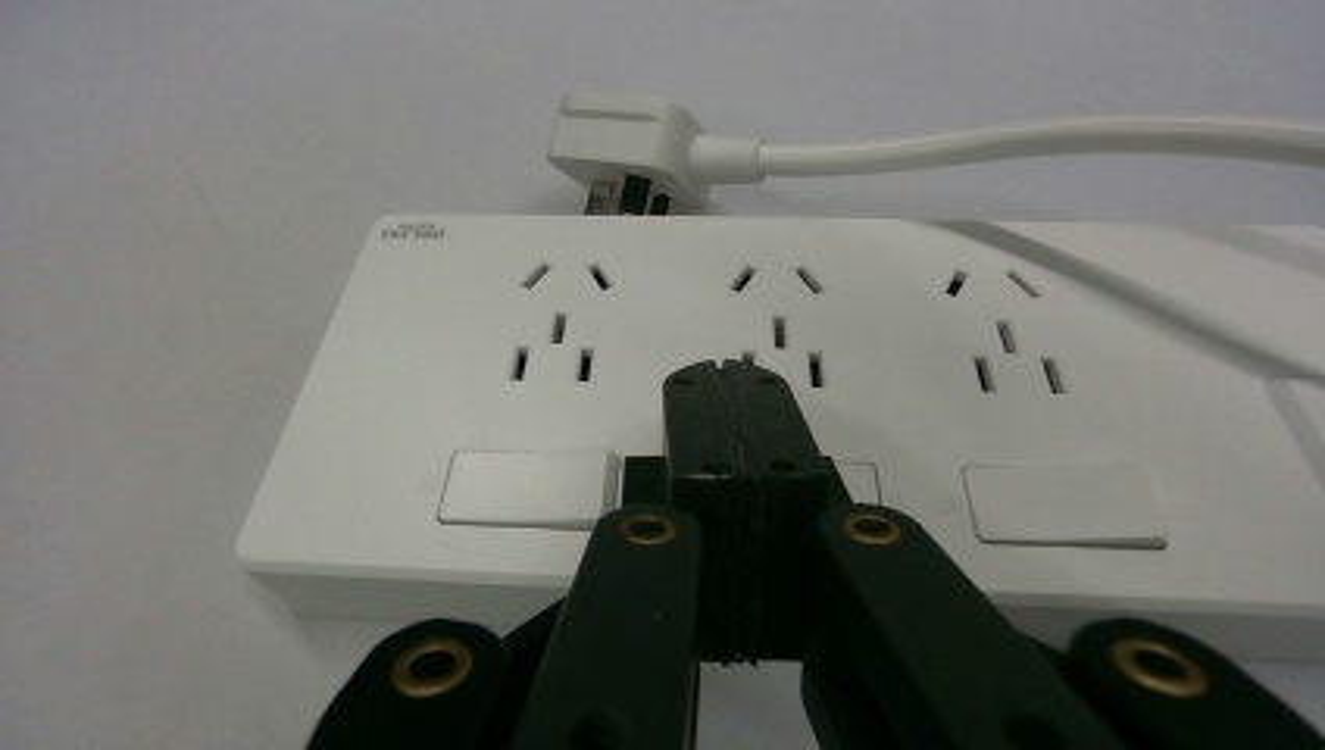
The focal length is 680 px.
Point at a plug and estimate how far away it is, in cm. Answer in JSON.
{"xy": [632, 145], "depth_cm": 15.5}
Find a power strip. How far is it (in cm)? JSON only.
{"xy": [1054, 376], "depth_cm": 12.6}
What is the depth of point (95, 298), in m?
0.177
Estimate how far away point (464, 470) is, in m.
0.117
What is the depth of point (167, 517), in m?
0.139
